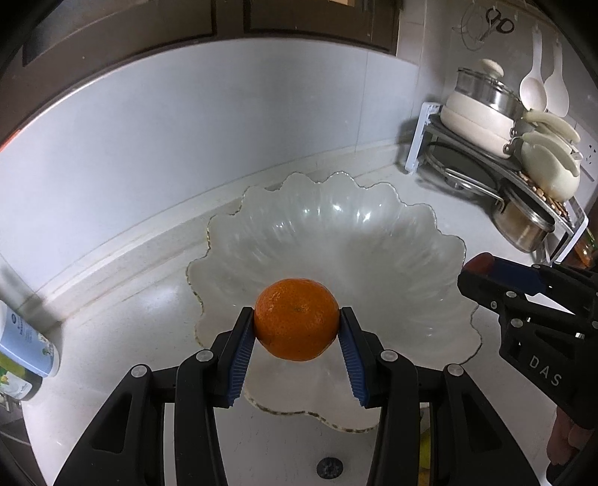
Camera distance of the spot at pixel <363, 417> (cm)?
12.0
Tell me the distance between the reddish fruit at pixel <479, 262> and the spot at pixel <390, 135>. Report lengths in cm.
40.1
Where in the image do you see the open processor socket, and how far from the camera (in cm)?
open processor socket not found
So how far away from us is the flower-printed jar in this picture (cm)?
not in this picture
